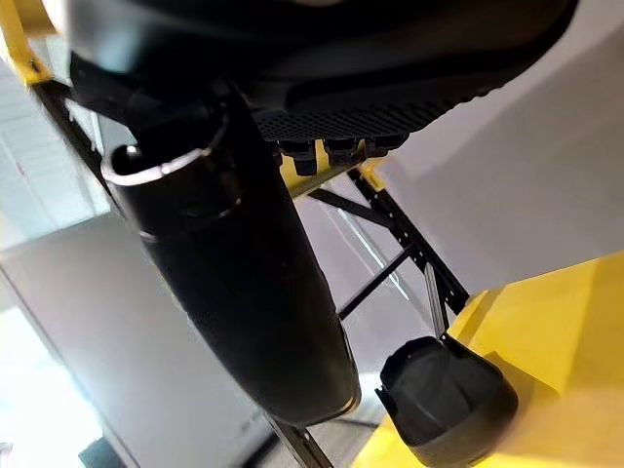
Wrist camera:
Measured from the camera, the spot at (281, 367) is 3.1 inches away.
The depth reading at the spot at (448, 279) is 26.9 inches.
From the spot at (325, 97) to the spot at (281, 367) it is 2.7 inches.
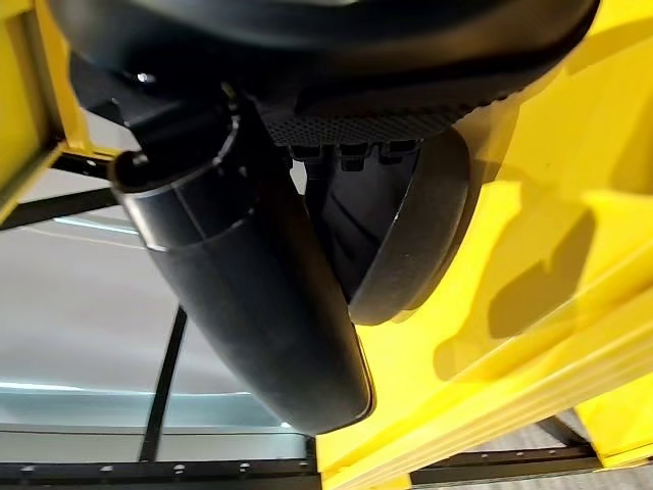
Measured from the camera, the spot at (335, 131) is 2.7 inches away.
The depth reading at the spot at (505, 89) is 2.2 inches.
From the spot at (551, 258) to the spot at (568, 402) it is 2.2 inches.
